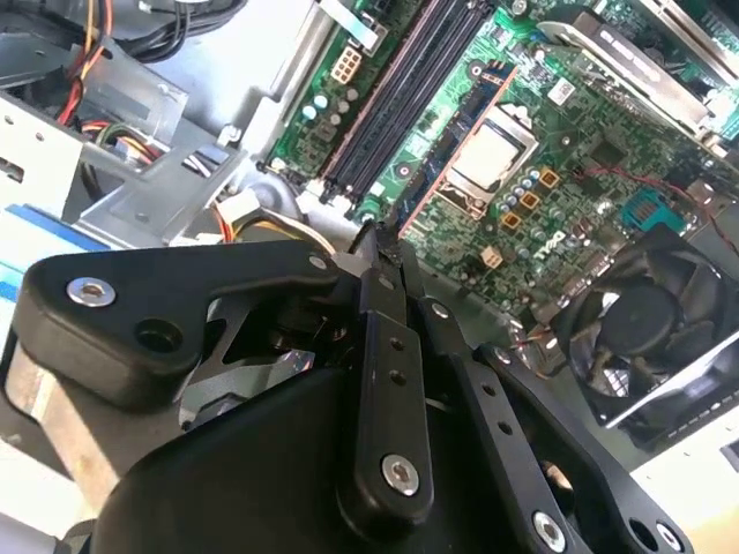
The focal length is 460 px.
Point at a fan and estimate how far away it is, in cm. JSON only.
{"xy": [658, 311], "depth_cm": 24.0}
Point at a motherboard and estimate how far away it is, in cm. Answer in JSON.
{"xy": [589, 152], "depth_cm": 29.8}
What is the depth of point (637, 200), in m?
0.310
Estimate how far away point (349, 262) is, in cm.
13.1
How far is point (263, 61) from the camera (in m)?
0.291
